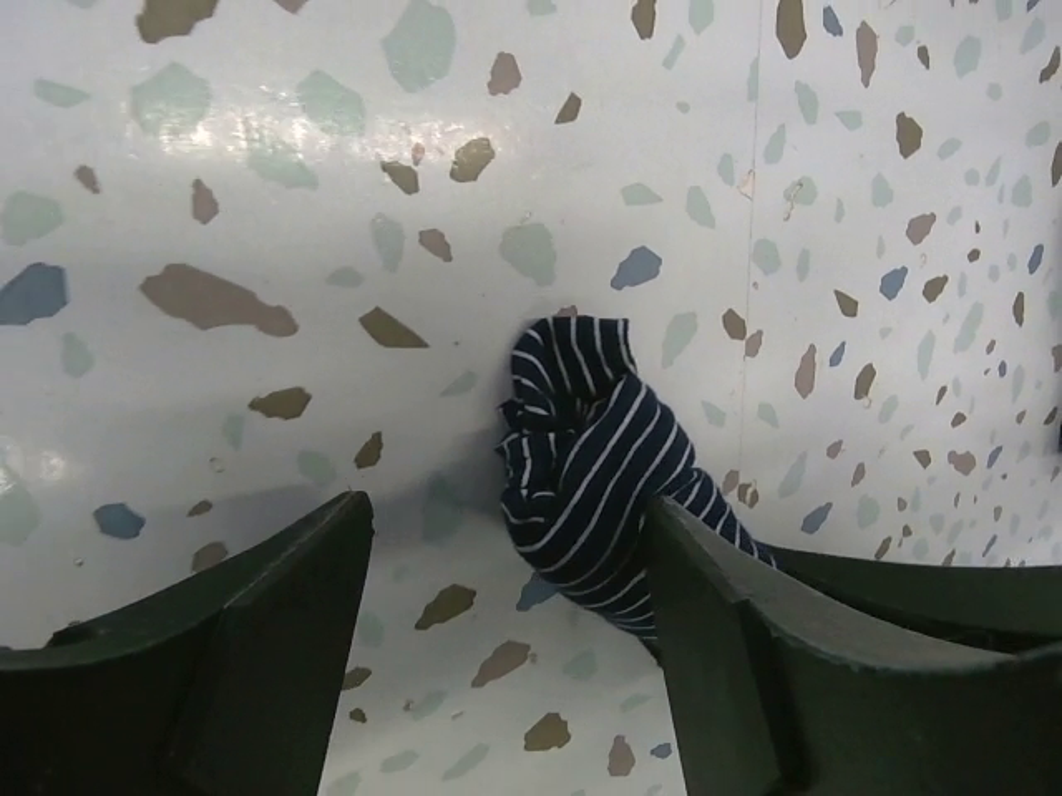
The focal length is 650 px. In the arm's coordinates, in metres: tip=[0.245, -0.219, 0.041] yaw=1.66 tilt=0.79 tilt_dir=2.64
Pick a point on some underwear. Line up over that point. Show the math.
Underwear: at (581, 481)
Where the gripper would land: (448, 468)
Gap right in the picture: about 0.020 m
Gap up in the picture: about 0.003 m
Picture right, in the arm's axes = (cos(yaw), sin(yaw)) = (cos(1.66), sin(1.66)) = (-0.089, 0.996)
Picture up, in the arm's axes = (-sin(yaw), cos(yaw)) = (-0.996, -0.089)
Move = gap right * picture right + gap up * picture up = 0.020 * (-0.089, 0.996) + 0.003 * (-0.996, -0.089) = (-0.005, 0.020) m
Goal = tip + move = (0.245, -0.219) + (-0.005, 0.020) = (0.240, -0.199) m
Distance to move = sqrt((-0.005)^2 + 0.020^2) = 0.021 m
Lined up before the move (within 0.02 m)? 0.021 >= 0.02, so no
